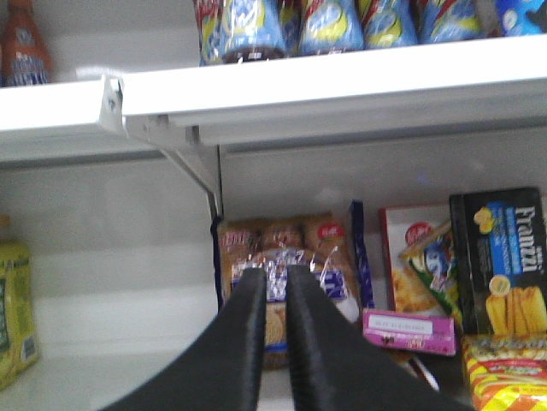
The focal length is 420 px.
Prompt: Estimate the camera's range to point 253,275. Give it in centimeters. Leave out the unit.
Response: 10.8

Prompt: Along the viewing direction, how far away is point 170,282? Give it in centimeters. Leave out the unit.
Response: 61.8

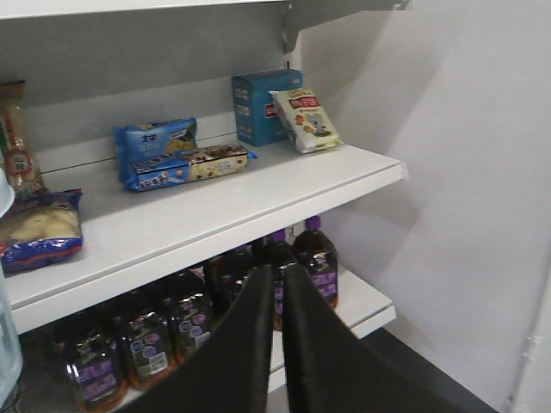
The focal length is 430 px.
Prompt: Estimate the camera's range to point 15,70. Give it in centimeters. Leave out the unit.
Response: 69.6

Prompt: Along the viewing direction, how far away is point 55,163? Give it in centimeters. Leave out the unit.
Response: 77.5

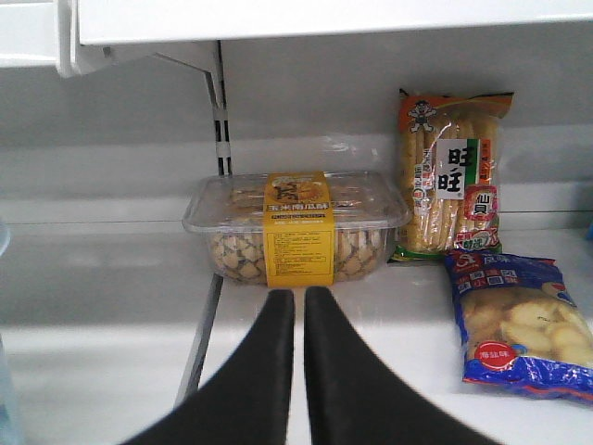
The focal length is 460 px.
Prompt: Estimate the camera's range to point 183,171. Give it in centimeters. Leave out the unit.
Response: 60.7

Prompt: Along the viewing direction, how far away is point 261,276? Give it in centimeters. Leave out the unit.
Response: 50.9

